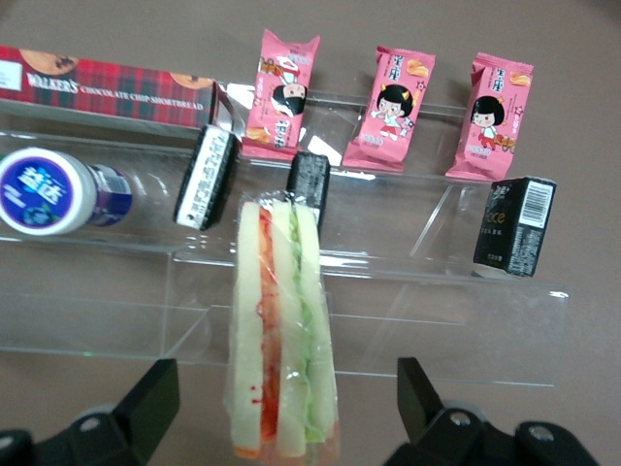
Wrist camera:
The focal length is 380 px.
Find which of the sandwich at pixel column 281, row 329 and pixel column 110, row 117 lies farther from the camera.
Pixel column 110, row 117.
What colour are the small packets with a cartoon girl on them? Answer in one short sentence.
The packets are pink.
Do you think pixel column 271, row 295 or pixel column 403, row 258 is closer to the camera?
Pixel column 271, row 295.
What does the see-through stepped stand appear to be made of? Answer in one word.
Plastic
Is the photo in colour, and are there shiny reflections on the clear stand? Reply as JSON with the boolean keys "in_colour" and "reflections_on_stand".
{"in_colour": true, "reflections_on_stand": true}
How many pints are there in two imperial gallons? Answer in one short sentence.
There are 16 pints in two imperial gallons.
